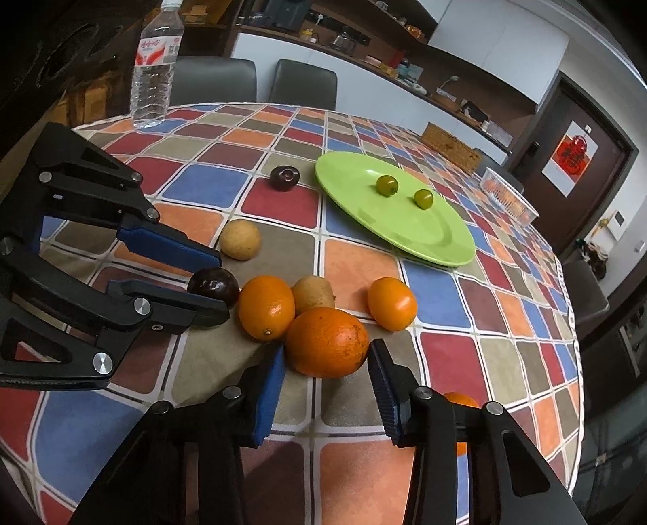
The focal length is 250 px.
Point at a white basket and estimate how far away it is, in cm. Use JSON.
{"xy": [493, 183], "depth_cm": 65.2}
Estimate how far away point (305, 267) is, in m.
0.178
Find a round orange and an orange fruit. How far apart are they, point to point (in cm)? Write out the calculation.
Round orange: pixel (392, 301), depth ≈ 15.3 cm
Orange fruit: pixel (326, 341), depth ≈ 10.5 cm
Offset in the image plane ≈ 4.3 cm
Depth offset = 15.3 - 10.5 = 4.8 cm
Straight-line distance = sqrt(offset in the image plane^2 + depth offset^2) = sqrt(4.3^2 + 4.8^2) = 6.4 cm
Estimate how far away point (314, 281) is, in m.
0.139
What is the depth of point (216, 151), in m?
0.252
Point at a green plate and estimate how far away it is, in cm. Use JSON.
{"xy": [436, 236], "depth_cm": 27.9}
